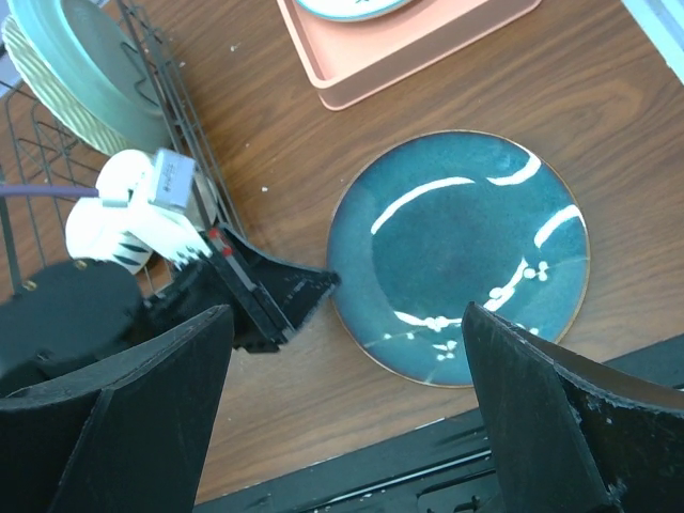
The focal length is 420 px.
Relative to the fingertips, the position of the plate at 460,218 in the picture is higher.
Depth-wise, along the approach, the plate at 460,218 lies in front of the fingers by 185mm.
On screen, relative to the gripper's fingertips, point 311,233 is higher.
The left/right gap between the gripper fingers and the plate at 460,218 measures 97mm to the right.
